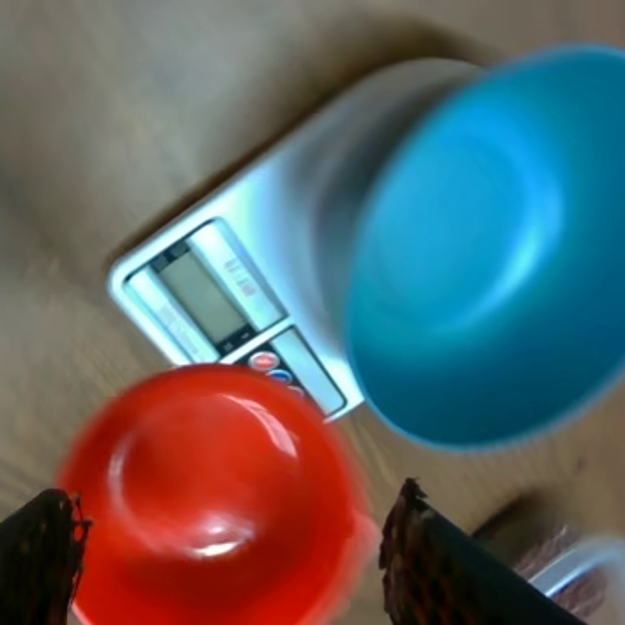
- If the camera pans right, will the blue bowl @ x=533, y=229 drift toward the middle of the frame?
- Yes
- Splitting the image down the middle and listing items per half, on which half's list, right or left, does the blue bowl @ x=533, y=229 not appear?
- Left
